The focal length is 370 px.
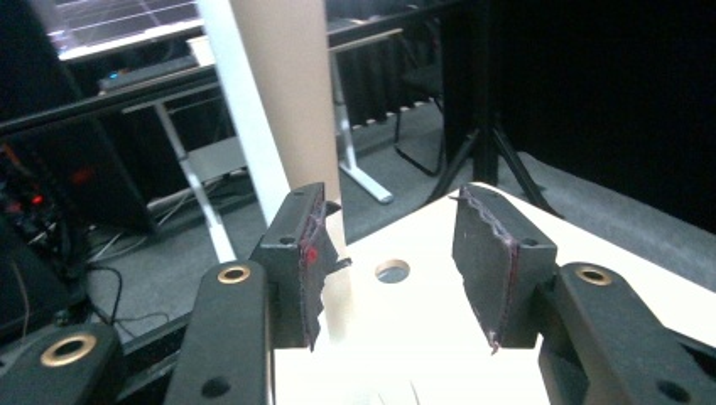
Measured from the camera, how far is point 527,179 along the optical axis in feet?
4.44

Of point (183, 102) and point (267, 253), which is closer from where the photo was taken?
point (267, 253)

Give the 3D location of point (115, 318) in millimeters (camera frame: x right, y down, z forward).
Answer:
(-829, 400, 1248)

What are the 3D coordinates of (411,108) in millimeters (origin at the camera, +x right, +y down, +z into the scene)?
(367, -627, 2461)

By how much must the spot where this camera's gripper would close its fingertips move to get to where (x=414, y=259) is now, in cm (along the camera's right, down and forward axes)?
(7.0, 7.3, 40.1)

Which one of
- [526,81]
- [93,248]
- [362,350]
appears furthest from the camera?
[93,248]

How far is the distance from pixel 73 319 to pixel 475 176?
1.61m

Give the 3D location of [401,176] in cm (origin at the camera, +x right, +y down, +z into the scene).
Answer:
(21.9, -12.6, 180.5)

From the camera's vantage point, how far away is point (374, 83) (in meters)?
2.21

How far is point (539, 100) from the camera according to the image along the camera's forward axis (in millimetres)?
1342

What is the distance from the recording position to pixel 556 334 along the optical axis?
2.69 inches

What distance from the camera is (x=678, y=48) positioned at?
964 millimetres

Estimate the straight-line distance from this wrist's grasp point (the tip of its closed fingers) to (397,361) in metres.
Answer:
0.33

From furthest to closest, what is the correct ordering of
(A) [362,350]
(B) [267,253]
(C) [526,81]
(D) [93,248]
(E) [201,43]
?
1. (D) [93,248]
2. (C) [526,81]
3. (E) [201,43]
4. (A) [362,350]
5. (B) [267,253]

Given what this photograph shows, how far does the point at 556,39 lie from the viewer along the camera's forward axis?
1197mm

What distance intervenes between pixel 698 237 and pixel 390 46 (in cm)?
168.0

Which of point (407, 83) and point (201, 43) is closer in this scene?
point (201, 43)

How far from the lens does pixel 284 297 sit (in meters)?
0.08

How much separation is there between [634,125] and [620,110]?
0.202ft

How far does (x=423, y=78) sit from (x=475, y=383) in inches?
61.55

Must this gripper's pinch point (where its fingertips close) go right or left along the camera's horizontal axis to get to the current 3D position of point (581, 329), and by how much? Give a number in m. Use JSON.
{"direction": "right", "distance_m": 0.025}

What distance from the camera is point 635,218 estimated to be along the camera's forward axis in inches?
53.40

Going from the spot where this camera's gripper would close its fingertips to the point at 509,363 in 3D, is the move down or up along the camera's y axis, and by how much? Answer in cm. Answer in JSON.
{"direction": "down", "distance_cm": 15.9}

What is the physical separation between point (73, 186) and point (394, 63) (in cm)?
175.1

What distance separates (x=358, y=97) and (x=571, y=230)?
1838 millimetres

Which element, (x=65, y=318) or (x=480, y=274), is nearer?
(x=480, y=274)

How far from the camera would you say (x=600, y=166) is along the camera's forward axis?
126.3 centimetres
